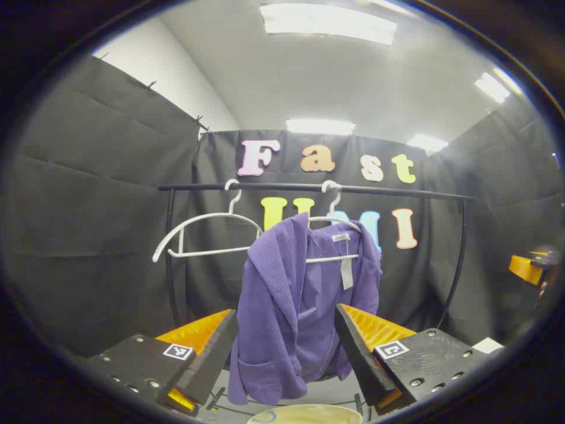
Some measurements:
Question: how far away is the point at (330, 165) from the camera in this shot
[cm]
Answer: It's 131.0 cm away.

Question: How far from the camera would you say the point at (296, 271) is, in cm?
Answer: About 34.6 cm.

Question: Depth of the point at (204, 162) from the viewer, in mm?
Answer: Somewhere near 1319 mm.

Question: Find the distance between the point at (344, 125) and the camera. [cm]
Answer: Roughly 306.1 cm from the viewpoint.

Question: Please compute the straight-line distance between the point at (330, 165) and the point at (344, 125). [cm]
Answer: It comes to 243.2 cm.

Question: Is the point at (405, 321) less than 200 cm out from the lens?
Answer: yes

